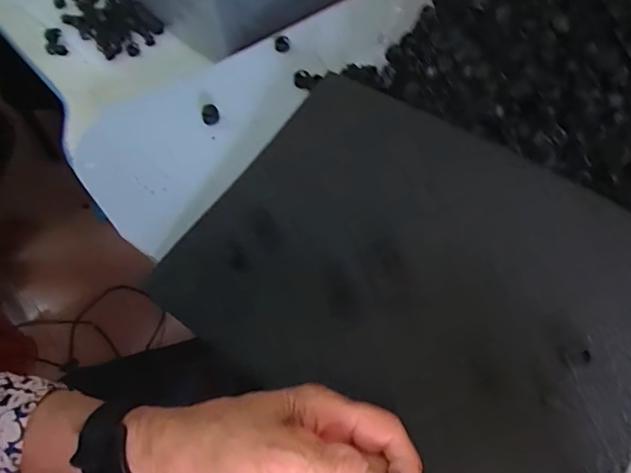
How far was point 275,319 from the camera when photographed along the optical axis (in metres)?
0.45

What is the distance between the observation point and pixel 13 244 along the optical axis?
1.13 metres

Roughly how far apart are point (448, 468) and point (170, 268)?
9.51 inches

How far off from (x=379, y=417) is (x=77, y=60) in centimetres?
58.6

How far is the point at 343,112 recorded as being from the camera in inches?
16.24

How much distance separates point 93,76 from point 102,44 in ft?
0.14

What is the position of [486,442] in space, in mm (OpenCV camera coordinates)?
(107, 129, 319)

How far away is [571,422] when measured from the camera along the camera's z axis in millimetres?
311

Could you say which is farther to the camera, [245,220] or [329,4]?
[329,4]

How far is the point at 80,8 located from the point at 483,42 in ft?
1.64

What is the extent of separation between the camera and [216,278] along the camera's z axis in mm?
408

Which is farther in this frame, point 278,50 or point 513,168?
point 278,50

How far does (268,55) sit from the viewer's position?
532 mm

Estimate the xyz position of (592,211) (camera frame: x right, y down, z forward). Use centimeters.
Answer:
(19.8, -1.8, 36.3)

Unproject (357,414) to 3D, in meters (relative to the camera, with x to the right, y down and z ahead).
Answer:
(0.022, 0.096, 0.274)

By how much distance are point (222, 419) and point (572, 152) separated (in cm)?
31.3

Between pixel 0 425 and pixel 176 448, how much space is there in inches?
5.14

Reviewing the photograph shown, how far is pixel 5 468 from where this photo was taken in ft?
1.02

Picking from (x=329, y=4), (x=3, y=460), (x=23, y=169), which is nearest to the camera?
(x=3, y=460)

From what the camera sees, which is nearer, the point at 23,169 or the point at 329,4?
the point at 329,4

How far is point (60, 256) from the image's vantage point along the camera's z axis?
1155 millimetres

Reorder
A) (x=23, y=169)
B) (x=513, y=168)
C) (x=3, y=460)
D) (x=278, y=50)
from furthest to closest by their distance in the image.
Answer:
(x=23, y=169) > (x=278, y=50) > (x=513, y=168) > (x=3, y=460)

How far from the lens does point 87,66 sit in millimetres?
631
